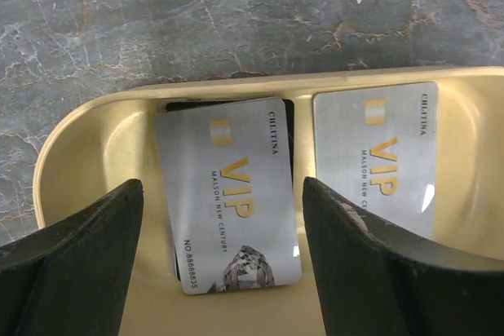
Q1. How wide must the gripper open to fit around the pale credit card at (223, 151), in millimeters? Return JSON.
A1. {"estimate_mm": 56}

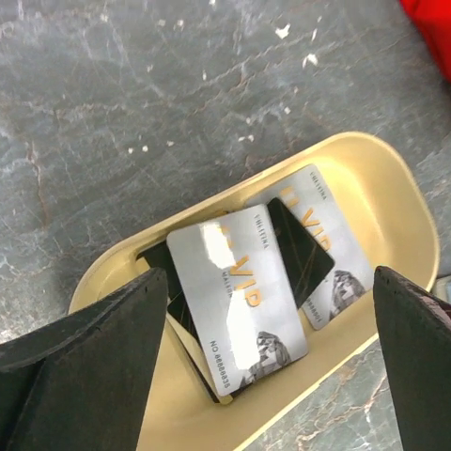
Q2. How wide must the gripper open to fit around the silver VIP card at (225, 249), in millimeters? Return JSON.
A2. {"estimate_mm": 55}

